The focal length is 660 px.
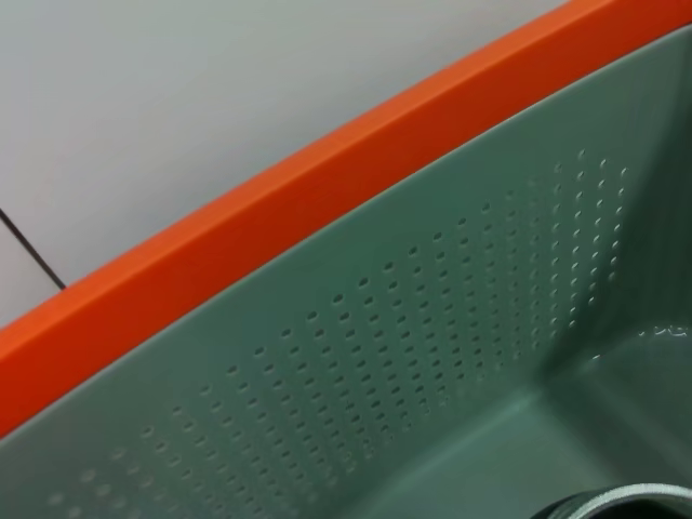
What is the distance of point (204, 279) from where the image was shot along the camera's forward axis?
0.579 feet

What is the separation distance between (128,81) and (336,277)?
81mm

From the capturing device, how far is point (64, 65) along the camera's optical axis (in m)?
0.171

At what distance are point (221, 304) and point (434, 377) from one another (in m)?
0.118

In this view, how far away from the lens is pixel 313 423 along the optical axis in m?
0.244

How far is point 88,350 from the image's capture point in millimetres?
169

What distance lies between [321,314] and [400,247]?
3.3 centimetres

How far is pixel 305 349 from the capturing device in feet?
0.710

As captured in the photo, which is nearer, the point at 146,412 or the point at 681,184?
the point at 146,412

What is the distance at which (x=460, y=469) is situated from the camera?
0.302m

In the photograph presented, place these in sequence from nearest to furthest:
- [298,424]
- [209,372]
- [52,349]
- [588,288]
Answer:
1. [52,349]
2. [209,372]
3. [298,424]
4. [588,288]

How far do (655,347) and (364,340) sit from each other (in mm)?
168

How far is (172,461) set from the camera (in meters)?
0.212

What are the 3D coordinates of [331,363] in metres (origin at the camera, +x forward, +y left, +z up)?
(0.228, 0.003, -0.035)

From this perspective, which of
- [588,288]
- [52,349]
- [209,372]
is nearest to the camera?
[52,349]

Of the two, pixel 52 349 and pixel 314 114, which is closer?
pixel 52 349

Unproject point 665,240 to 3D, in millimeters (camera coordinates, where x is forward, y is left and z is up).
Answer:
(282, -139, 10)

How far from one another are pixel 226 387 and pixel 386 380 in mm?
72

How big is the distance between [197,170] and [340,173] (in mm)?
51

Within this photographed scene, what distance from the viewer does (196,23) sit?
0.578ft

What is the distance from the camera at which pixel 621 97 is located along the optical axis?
8.66 inches

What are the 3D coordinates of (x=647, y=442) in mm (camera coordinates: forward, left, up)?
(292, -135, -79)

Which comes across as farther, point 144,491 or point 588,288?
point 588,288
